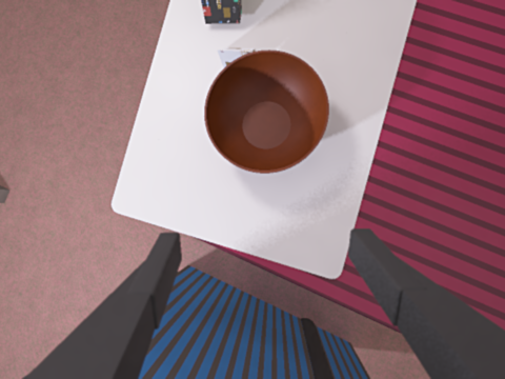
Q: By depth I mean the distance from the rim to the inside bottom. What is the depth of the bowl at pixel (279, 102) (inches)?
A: 2.9 inches.
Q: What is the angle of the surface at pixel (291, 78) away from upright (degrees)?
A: 30°.
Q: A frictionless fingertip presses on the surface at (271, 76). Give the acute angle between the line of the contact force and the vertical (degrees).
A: 54°.
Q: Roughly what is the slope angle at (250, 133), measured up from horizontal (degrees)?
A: 1°.
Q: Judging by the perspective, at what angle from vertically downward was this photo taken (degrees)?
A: 5°.
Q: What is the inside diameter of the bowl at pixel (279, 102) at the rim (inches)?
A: 6.5 inches.
